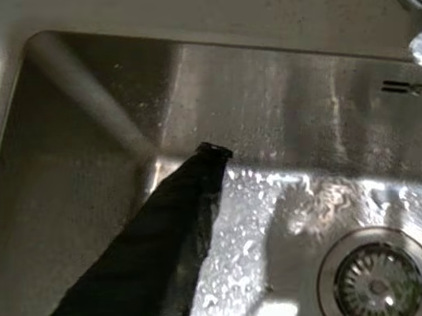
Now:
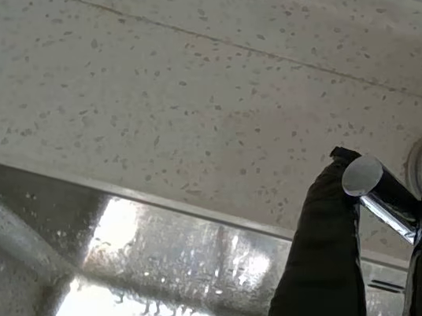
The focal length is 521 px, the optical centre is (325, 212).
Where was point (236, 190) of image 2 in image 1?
[265, 18]
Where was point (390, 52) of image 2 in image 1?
out of view
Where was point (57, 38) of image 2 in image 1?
out of view
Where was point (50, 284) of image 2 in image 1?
[140, 156]
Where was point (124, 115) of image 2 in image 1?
out of view
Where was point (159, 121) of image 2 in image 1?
out of view
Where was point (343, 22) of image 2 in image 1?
out of view
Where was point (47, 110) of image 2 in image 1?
out of view
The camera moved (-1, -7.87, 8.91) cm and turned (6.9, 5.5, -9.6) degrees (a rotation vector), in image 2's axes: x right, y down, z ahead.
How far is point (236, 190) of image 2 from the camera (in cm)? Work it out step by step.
Match in image 1: (265, 18)
Lens distortion: small
Without the rotation = (265, 18) rotated by (-6.9, -5.5, 9.6) degrees = (244, 73)
Shift in y = 73 − 190 = -117 px
Pixels from centre = 73 − 212 = -139 px
Depth = (focal length × move down − pixels from centre × move ahead) / shift = (521 × (-7.87) − (-139) × 8.91) / (-117) = (-4100.27 − (-1238.49)) / (-117) = -2861.78 / (-117) = 24.5 cm
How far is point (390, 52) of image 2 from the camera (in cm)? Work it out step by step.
Match in image 1: out of view, so can't triangulate
Depth ≈ 27.9 cm
